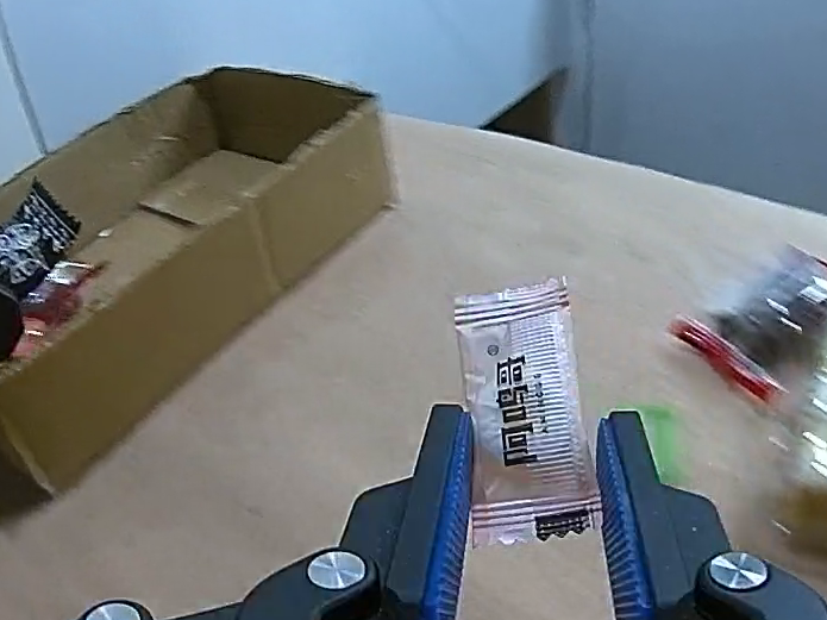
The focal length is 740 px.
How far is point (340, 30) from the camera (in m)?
0.564
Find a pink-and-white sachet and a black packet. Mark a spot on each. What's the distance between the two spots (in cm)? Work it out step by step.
Pink-and-white sachet: pixel (522, 423), depth ≈ 12.6 cm
Black packet: pixel (29, 238), depth ≈ 13.6 cm
Difference across the image ≈ 11.4 cm
Depth difference = 13.6 − 12.6 = 1.0 cm
Total distance = √(difference across the image² + depth difference²) = √(11.4² + 1.0²) = 11.4 cm
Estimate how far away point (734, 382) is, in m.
0.280
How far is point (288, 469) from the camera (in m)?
0.258
